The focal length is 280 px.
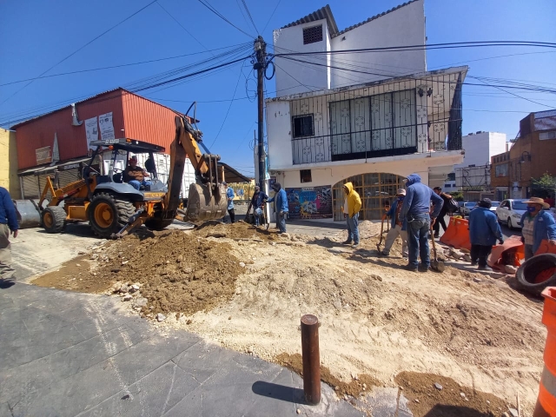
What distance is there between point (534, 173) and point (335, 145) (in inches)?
1137

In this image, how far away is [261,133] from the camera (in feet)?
38.1

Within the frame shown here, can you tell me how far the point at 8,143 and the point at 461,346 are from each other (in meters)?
25.9

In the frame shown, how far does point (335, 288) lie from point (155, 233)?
184 inches

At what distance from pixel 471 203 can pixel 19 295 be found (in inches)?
1118

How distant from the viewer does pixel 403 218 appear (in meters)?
5.25

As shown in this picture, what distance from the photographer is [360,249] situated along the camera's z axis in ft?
22.1

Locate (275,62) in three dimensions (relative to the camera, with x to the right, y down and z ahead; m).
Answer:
(-0.12, -7.96, 15.01)

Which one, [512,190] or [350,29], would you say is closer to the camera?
[350,29]

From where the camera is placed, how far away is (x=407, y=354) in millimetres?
2873

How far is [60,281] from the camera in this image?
4.73 m

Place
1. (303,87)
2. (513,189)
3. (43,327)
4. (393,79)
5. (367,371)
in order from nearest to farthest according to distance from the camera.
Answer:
1. (367,371)
2. (43,327)
3. (393,79)
4. (303,87)
5. (513,189)

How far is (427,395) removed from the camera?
7.80ft

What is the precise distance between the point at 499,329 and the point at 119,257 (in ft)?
20.0

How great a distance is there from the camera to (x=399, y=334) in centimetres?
316

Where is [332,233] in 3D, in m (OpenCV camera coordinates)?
(1.97, 0.90, 10.04)

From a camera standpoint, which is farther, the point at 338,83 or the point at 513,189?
the point at 513,189

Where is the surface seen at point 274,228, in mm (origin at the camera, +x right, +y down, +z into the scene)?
(-121, 778, 10984)

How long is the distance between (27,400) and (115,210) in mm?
4873

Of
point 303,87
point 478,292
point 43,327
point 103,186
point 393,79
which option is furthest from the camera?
point 303,87

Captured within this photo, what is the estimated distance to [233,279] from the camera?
4.23 m

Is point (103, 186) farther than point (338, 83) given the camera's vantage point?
No

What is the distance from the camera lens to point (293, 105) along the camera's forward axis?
13.7 metres
